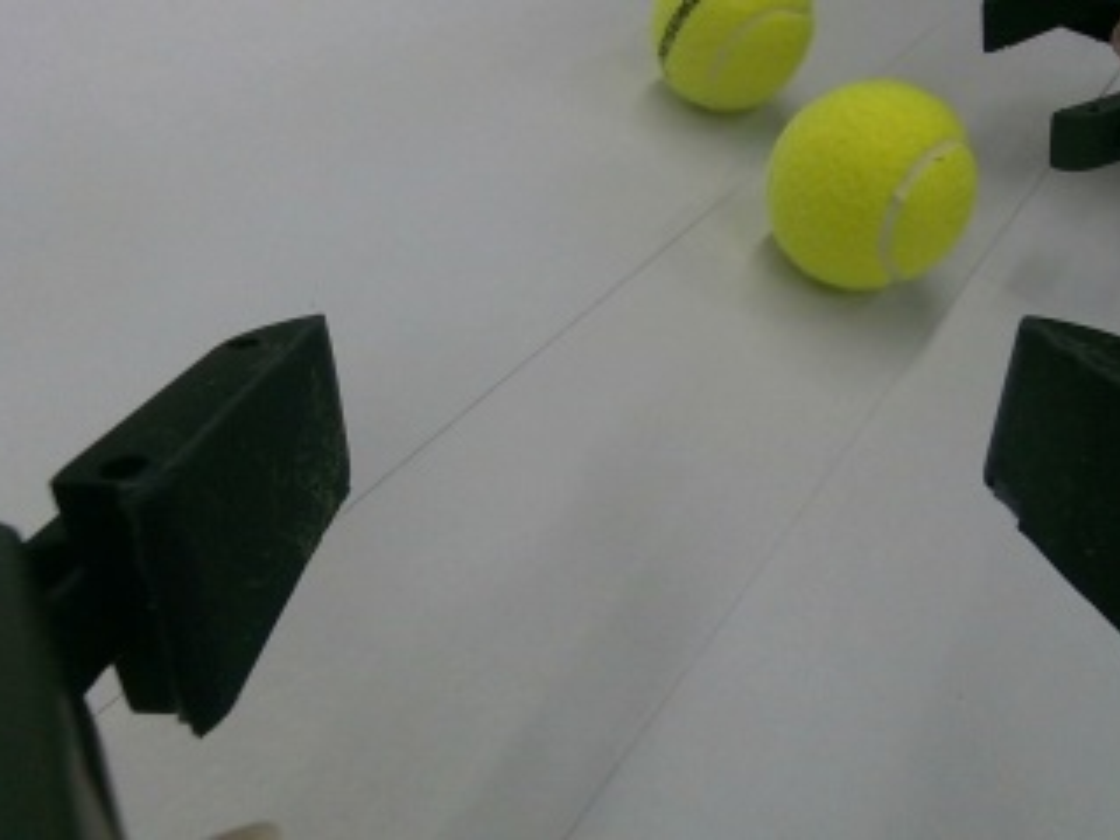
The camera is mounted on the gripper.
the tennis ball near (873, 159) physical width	63 millimeters.
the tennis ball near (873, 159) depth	224 millimeters.
